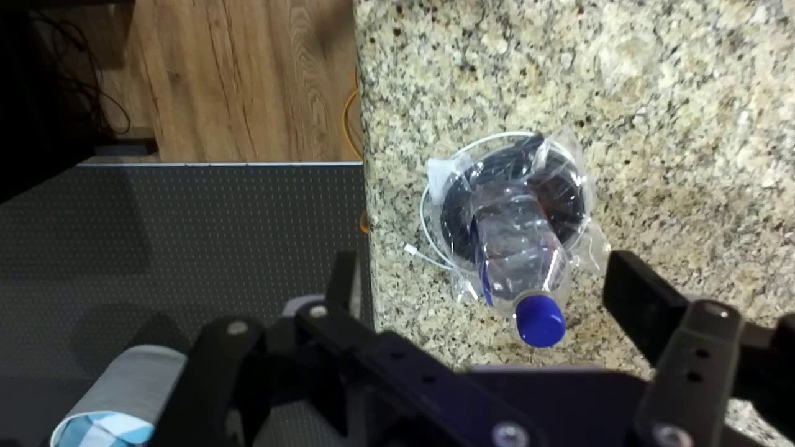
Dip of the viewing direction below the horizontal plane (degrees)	62°
